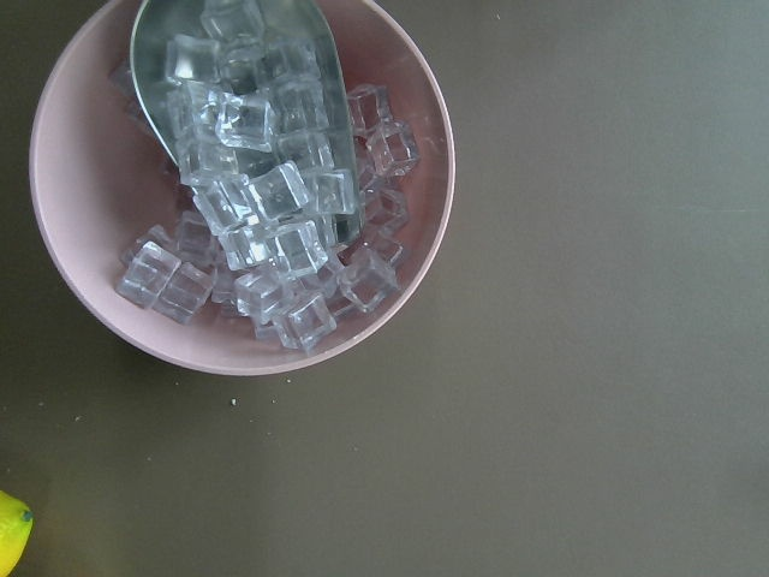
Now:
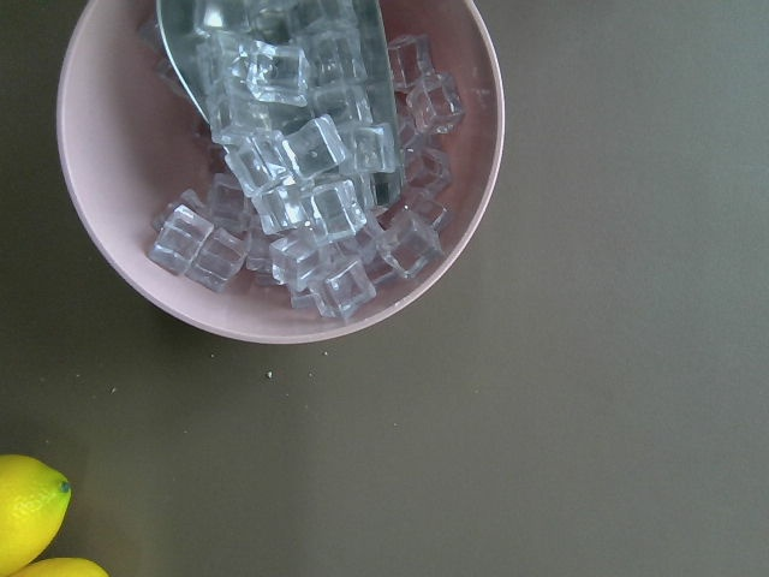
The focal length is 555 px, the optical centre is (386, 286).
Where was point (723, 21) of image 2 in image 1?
[656, 75]
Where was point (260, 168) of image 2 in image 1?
[226, 209]
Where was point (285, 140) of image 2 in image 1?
[251, 184]
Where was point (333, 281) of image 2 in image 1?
[295, 315]
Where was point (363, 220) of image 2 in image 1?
[324, 258]
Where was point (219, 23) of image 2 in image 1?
[189, 74]
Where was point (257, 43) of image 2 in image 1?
[225, 94]
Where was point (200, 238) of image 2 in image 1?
[167, 273]
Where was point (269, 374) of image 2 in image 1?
[233, 401]
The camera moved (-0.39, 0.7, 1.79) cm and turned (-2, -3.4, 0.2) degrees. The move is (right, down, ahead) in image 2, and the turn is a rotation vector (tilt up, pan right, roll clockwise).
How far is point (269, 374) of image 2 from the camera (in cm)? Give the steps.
Match in image 1: (233, 401)
Lens distortion: small
Corrected for the turn = (233, 401) rotated by (2, 3.4, -0.2) degrees = (269, 380)
Shift in y = 380 − 374 = 6 px, too small to triangulate
Depth ≈ 34.8 cm
